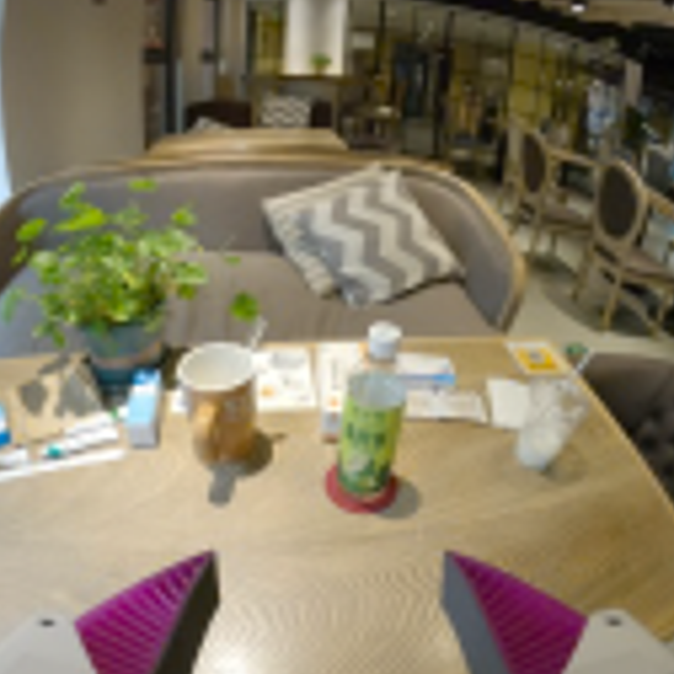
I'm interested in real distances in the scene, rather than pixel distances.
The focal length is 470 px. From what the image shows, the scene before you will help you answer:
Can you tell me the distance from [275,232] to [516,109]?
569.3 cm

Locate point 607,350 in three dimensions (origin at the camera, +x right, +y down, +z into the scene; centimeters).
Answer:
(147.1, 4.1, 224.6)

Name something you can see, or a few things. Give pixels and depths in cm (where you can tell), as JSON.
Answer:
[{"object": "water bottle", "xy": [371, 419]}, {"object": "grey sofa", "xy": [478, 248], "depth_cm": 142.0}, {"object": "pale wooden tabletop", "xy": [270, 591], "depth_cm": 41.8}, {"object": "brown cup", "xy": [221, 409], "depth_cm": 50.0}]

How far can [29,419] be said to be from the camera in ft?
1.838

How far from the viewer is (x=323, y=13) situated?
13.604 feet

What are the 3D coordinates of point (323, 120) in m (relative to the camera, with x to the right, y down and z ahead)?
(-0.121, -2.020, 4.013)

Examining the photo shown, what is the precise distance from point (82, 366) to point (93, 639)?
652 mm

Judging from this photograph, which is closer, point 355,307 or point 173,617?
point 173,617

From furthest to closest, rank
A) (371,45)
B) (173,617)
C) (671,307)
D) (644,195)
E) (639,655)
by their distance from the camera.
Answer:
(371,45), (671,307), (644,195), (173,617), (639,655)

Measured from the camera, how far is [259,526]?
48.6 cm

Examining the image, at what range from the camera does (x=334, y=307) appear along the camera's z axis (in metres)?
1.356

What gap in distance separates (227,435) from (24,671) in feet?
1.558

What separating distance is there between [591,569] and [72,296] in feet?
2.455

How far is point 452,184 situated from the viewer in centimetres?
156.9

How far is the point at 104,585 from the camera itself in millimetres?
394

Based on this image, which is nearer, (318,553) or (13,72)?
(318,553)

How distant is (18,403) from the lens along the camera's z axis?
56.3 cm

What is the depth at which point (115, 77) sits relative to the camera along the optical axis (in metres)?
2.461
